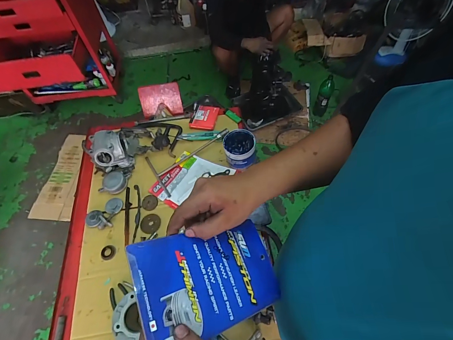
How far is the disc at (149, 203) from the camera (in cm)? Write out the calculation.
Opposite edges: (141, 202), (158, 202)
Real size ≈ 5.2 cm
Apparent size = 158 - 141 = 17 px
Focal length ≈ 260 px
Distance from the camera = focal length * real size / apparent size = 260 * 5.2 / 17 = 79.5 cm
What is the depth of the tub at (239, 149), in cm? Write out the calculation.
Opposite edges: (239, 128), (239, 169)
Real size ≈ 13.2 cm
Apparent size = 169 - 128 = 41 px
Distance from the camera = focal length * real size / apparent size = 260 * 13.2 / 41 = 83.7 cm
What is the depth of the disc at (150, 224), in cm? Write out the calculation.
Opposite edges: (140, 224), (160, 224)
Real size ≈ 6.2 cm
Apparent size = 160 - 140 = 20 px
Distance from the camera = focal length * real size / apparent size = 260 * 6.2 / 20 = 80.6 cm
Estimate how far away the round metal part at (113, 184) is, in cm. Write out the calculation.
Opposite edges: (102, 182), (127, 182)
Real size ≈ 8.3 cm
Apparent size = 127 - 102 = 25 px
Distance from the camera = focal length * real size / apparent size = 260 * 8.3 / 25 = 86.3 cm
